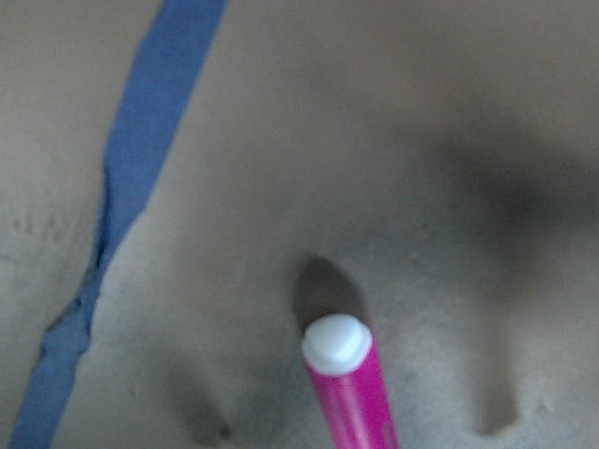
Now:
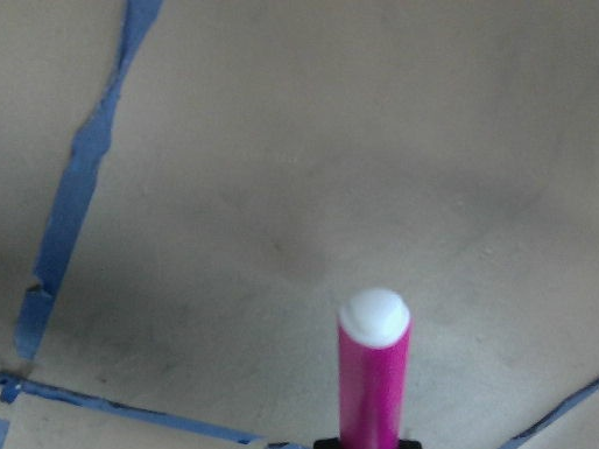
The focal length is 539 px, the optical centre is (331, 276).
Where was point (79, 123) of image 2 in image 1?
[49, 321]
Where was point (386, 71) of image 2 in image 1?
[456, 263]
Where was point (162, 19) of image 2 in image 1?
[152, 209]
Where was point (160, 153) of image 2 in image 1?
[154, 352]
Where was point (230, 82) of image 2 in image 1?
[244, 277]
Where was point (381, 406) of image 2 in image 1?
moved
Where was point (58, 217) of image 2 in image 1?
[29, 417]
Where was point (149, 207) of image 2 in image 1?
[142, 406]
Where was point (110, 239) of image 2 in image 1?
[94, 438]
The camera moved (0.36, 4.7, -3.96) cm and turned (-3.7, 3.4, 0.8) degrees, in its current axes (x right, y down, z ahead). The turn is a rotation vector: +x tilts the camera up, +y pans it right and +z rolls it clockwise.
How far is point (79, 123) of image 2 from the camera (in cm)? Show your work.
In image 1: (49, 321)
Lens distortion: small
Corrected for the turn = (49, 321) rotated by (3.7, -3.4, -0.8) degrees = (8, 291)
Shift in y = 291 - 123 = 168 px
Pixels from centre = 291 - 276 = 15 px
Depth = (focal length × move down - pixels from centre × move ahead) / shift = (539 × 4.7 - 15 × (-3.96)) / 168 = (2533.3 - (-59.4)) / 168 = 2592.7 / 168 = 15.4 cm
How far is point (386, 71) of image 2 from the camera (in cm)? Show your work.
In image 1: (456, 263)
Lens distortion: small
Corrected for the turn = (456, 263) rotated by (3.7, -3.4, -0.8) degrees = (423, 227)
Shift in y = 227 - 71 = 156 px
Pixels from centre = 227 - 276 = -49 px
Depth = (focal length × move down - pixels from centre × move ahead) / shift = (539 × 4.7 - (-49) × (-3.96)) / 156 = (2533.3 - 194.04) / 156 = 2339.26 / 156 = 15.0 cm
